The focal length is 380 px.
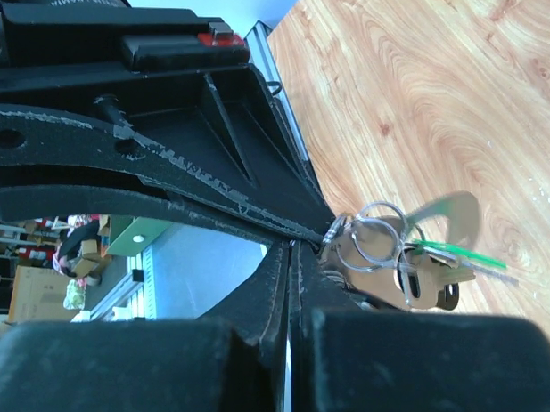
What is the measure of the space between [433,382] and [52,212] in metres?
0.146

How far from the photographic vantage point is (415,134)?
42.2 centimetres

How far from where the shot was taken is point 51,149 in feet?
0.389

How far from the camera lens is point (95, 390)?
31mm

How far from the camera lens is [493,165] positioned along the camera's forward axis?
350mm

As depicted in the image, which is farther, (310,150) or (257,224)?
(310,150)

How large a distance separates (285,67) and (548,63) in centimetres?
39.9

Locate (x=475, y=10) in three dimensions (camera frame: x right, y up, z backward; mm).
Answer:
(216, 211, -398)

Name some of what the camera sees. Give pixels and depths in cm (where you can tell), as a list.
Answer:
- green tag (466, 254)
- brass key (414, 285): 17.0 cm

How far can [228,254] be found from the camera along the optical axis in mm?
637

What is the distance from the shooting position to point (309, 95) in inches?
22.67

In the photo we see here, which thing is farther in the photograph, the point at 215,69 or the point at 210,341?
the point at 215,69

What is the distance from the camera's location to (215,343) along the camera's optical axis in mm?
33

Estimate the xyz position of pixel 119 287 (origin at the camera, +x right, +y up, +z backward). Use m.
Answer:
(-0.354, -0.187, -0.888)

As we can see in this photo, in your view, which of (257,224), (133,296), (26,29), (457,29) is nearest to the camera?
(26,29)

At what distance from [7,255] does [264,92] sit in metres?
4.560

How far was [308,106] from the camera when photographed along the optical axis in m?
0.573
